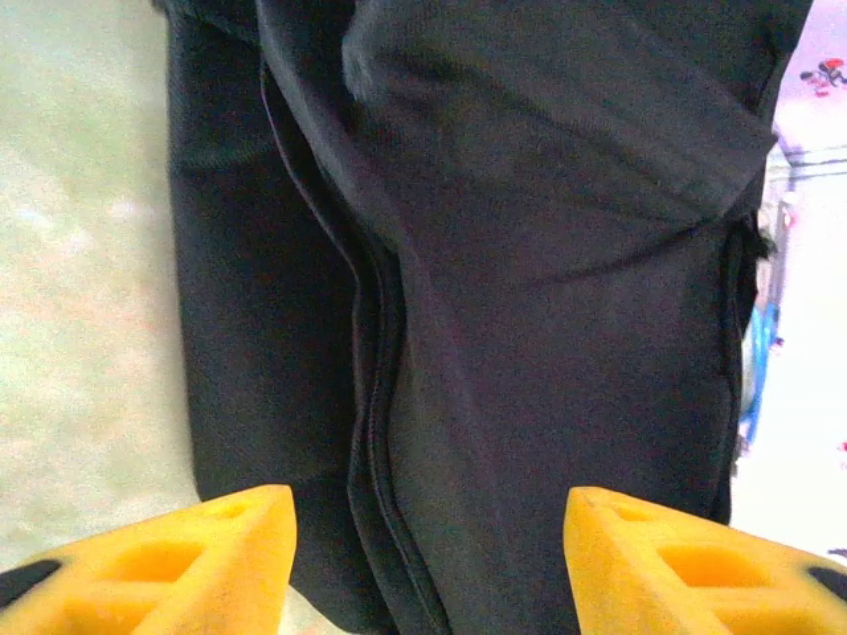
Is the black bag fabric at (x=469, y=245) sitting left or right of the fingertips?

Right

